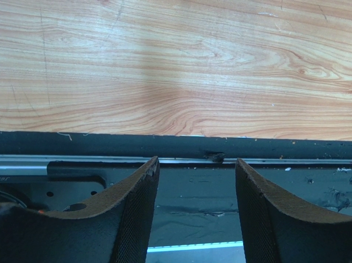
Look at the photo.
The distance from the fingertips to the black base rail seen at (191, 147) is 0.110 metres.
